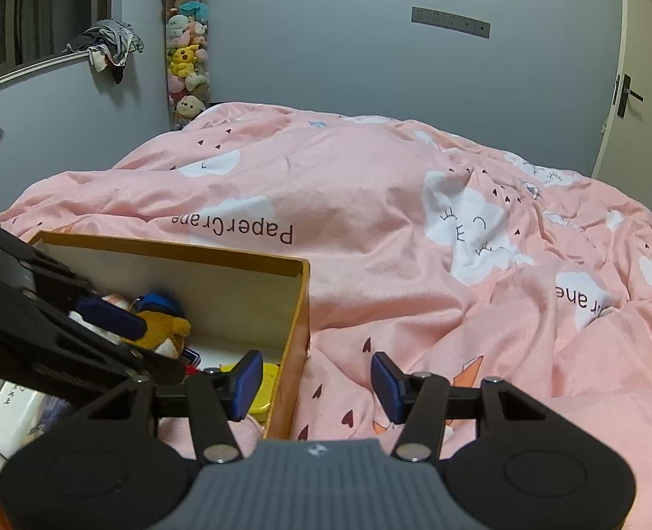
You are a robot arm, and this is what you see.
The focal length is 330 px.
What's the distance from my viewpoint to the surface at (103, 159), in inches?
53.9 inches
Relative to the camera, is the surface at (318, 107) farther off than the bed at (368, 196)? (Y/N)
Y
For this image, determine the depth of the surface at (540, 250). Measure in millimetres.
457 millimetres
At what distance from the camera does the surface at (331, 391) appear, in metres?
0.257 metres
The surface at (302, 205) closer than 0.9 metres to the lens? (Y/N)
Y
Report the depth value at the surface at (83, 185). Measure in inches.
16.7 inches
